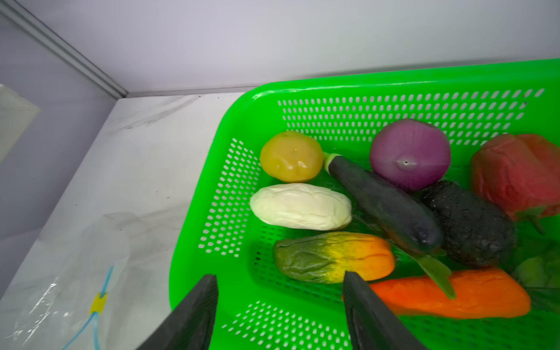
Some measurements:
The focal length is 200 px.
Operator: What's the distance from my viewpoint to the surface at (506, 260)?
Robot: 16.8cm
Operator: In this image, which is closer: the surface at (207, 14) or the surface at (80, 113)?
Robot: the surface at (207, 14)
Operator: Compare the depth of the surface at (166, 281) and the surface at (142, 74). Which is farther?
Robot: the surface at (142, 74)
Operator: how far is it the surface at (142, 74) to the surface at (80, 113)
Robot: 20.0cm
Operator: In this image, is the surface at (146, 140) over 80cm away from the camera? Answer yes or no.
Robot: no
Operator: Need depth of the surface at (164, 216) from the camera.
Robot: 35.1cm
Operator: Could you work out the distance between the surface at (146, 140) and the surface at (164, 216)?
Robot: 20.0cm
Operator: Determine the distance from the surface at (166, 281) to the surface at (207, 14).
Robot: 39.6cm
